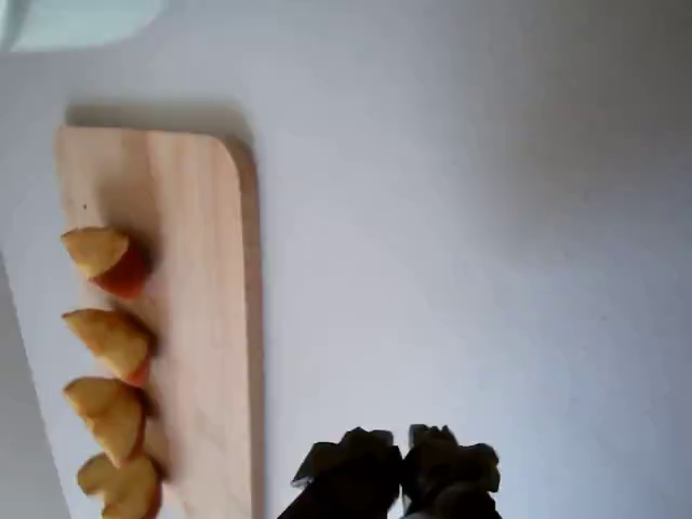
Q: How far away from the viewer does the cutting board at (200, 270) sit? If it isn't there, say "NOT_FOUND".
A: approximately 0.182 m
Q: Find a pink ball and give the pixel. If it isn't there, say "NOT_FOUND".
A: NOT_FOUND
